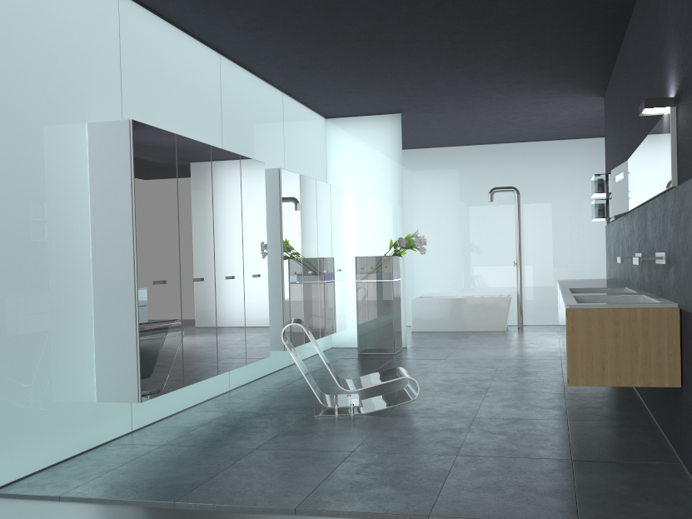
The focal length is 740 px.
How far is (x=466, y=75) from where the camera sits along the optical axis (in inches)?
375

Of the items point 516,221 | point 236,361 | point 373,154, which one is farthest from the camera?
point 516,221

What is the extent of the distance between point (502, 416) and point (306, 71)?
4973mm

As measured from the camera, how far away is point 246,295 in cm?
788

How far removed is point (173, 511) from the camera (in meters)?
4.37

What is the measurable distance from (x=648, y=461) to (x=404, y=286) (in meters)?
7.05

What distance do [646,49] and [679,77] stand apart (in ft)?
5.50

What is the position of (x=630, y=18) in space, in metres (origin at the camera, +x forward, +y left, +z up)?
(7.34, -2.86, 2.42)

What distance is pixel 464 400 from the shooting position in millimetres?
7334

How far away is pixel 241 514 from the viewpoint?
14.0 feet

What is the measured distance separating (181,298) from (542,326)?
32.8ft

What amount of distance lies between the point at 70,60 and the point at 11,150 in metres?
1.03

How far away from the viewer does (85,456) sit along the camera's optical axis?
5636 mm

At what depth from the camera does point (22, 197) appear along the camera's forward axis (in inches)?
205

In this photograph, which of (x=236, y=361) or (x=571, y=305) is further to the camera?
(x=236, y=361)

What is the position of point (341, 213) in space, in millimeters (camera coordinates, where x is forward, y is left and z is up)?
(11478, 75, 709)

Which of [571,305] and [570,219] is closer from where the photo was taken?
[571,305]

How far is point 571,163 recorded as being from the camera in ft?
48.6

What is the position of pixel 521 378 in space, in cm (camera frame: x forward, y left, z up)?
(852, -205, -139)

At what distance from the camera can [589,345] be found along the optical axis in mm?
4954

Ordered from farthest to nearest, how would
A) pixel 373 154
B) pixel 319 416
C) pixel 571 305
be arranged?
pixel 373 154, pixel 319 416, pixel 571 305

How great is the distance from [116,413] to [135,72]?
9.76 ft

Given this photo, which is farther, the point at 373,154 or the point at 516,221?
the point at 516,221
